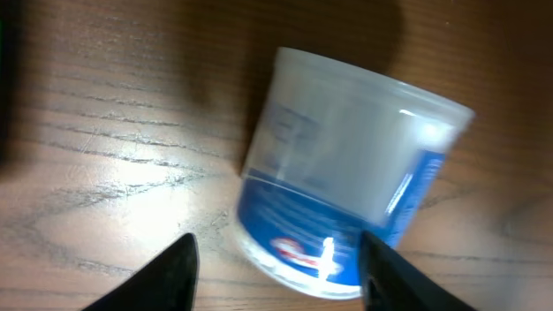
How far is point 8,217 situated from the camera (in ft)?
0.465

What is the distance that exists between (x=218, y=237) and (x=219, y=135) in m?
0.064

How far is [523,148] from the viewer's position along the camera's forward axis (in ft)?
0.711

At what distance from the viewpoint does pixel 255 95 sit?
0.152 m

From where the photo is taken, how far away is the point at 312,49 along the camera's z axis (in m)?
0.152

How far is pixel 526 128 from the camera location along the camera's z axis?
0.210m

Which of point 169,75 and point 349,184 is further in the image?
point 169,75

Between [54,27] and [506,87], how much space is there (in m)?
0.262

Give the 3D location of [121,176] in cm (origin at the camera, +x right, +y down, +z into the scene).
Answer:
(-8.1, 1.1, 14.9)

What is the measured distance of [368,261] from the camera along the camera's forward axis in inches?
2.92

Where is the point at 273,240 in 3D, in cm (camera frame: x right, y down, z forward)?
(-0.1, 3.5, 11.8)

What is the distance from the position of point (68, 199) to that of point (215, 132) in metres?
0.083

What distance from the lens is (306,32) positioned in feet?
0.486

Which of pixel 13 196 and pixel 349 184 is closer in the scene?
pixel 349 184

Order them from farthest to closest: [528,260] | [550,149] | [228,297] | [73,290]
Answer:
[528,260], [550,149], [228,297], [73,290]

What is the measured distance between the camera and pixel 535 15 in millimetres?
180

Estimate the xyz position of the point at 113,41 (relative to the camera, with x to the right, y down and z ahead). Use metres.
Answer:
(-0.074, -0.052, 0.128)

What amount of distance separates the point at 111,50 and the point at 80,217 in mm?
89

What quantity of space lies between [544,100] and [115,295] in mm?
279

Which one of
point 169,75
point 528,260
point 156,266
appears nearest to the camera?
point 156,266

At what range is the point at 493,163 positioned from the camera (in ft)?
0.701

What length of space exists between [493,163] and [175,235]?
0.230 m

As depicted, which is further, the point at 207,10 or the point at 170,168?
the point at 170,168
